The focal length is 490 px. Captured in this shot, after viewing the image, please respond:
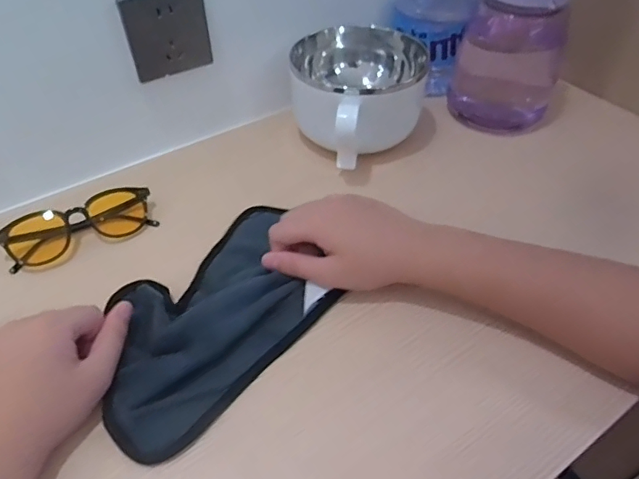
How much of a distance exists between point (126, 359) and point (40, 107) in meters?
0.715

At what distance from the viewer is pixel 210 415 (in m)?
0.353

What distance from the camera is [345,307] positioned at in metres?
0.418

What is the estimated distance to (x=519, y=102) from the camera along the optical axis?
0.666 metres

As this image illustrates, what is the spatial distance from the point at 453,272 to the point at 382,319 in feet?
0.229

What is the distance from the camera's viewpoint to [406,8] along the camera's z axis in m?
0.620

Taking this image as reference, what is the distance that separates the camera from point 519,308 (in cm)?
38.7

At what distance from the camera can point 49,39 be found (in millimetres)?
859

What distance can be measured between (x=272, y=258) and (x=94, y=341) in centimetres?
15.6

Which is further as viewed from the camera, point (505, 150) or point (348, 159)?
point (505, 150)

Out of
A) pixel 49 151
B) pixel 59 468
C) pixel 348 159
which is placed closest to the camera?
pixel 59 468

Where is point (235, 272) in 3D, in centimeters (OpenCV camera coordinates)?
(-7.4, 2.9, 43.0)

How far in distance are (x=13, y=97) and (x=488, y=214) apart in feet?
2.804

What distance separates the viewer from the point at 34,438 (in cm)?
31.5

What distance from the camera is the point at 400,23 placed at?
2.044 feet

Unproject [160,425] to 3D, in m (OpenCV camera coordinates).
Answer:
(-0.113, 0.132, 0.341)

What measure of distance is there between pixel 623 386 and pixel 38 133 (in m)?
0.960

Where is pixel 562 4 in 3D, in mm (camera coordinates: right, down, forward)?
(244, -237, 497)

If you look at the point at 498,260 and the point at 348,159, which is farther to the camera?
the point at 348,159

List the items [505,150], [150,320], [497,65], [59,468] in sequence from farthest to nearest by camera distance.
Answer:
[505,150]
[497,65]
[150,320]
[59,468]

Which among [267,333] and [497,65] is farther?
[497,65]

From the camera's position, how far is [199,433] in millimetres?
347

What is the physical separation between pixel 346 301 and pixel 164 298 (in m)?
0.157
